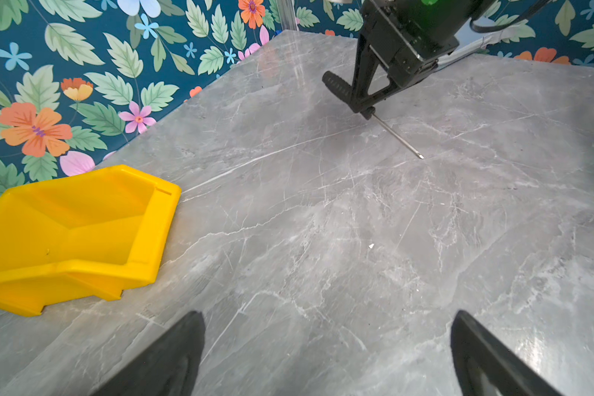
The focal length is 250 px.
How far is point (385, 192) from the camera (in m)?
0.331
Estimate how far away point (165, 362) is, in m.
0.069
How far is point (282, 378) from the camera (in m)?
0.220
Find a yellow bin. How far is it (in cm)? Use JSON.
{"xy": [75, 233], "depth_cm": 34.8}
